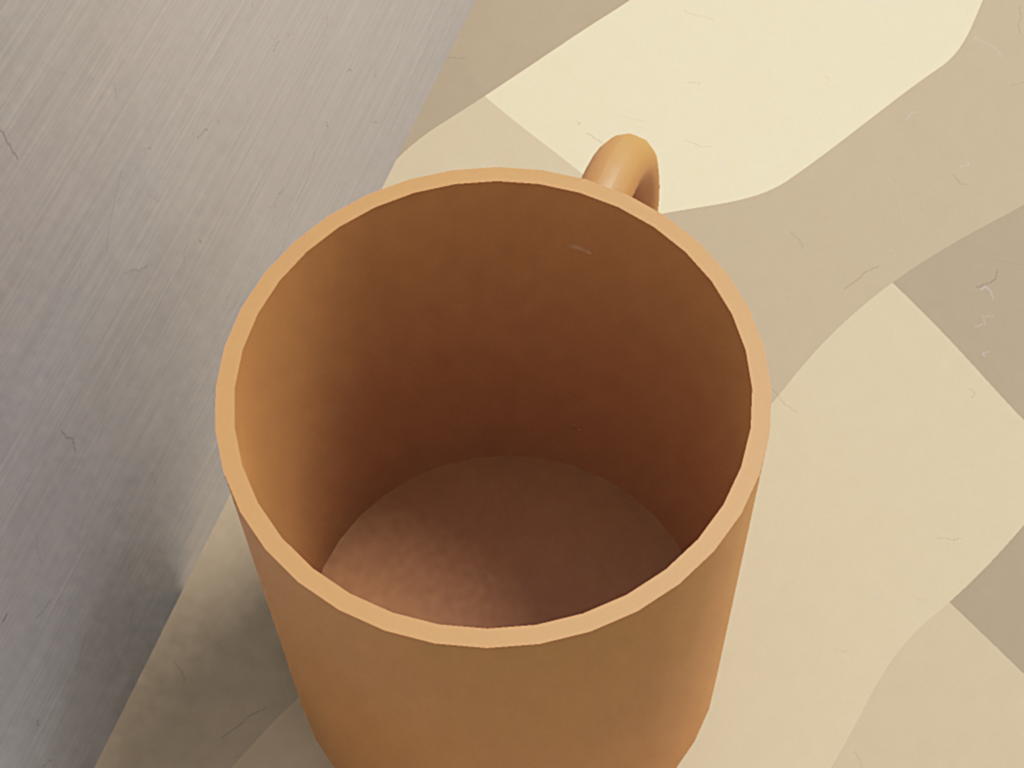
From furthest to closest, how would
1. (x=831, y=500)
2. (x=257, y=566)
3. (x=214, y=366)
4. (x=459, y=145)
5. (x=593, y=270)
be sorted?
(x=459, y=145) → (x=831, y=500) → (x=214, y=366) → (x=593, y=270) → (x=257, y=566)

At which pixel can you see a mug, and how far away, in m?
(499, 467), 0.387 m

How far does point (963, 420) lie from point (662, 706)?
12.3 cm

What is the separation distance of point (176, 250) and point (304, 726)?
10.4 cm

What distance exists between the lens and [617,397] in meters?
0.353

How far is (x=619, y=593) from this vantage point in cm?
37.1

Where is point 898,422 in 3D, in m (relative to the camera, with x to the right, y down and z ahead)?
(0.086, 0.009, 0.396)

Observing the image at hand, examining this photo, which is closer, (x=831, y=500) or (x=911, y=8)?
(x=831, y=500)

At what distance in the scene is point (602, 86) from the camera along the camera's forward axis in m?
0.447

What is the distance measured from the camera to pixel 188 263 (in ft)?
1.080

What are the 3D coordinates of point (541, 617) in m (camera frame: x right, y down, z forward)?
(0.006, 0.048, 0.369)

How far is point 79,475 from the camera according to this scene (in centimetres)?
31.0

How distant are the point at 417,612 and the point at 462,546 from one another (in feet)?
0.058

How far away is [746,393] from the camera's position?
28.9cm

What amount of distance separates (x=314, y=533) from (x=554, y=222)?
0.296ft

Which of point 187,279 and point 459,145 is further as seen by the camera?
point 459,145

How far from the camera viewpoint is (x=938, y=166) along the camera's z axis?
432 millimetres

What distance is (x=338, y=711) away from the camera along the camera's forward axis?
312mm
